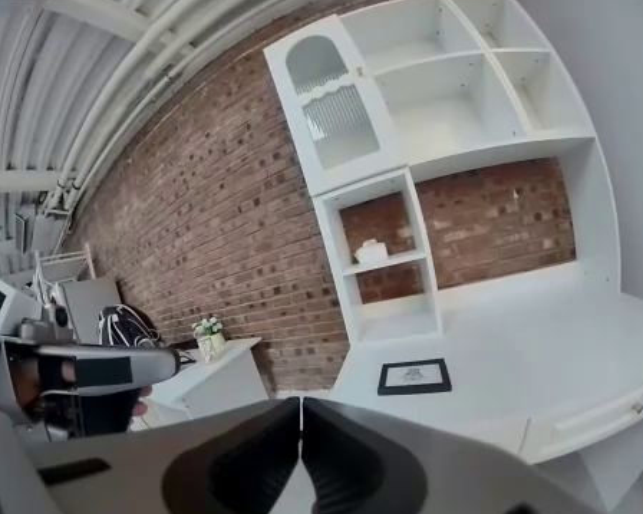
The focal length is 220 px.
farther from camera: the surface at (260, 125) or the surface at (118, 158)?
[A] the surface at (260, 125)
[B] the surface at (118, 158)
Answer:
[B]
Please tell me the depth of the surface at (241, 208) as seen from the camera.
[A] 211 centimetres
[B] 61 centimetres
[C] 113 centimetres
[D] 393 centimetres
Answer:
[C]
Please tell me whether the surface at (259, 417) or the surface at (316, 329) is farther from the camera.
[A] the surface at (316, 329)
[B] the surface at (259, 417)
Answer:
[A]
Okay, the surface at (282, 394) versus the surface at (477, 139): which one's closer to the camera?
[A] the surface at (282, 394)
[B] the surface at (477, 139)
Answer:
[B]
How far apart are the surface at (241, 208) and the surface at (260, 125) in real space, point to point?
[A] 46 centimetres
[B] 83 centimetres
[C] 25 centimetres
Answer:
[A]
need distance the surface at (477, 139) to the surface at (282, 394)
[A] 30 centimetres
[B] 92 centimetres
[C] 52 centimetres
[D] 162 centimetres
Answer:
[D]
